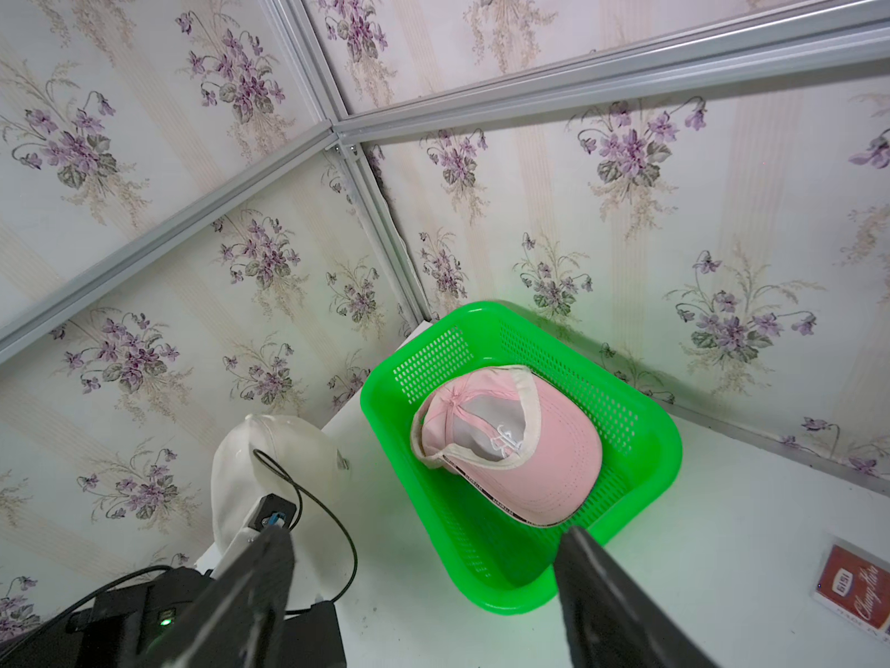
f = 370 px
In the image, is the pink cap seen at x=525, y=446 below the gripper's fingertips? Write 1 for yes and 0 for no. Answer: 0
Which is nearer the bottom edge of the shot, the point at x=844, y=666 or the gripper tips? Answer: the point at x=844, y=666
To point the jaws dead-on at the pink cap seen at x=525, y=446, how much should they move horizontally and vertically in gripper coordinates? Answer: 0.143 m to the right, 0.263 m down
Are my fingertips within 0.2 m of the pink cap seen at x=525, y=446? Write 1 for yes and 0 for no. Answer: 0
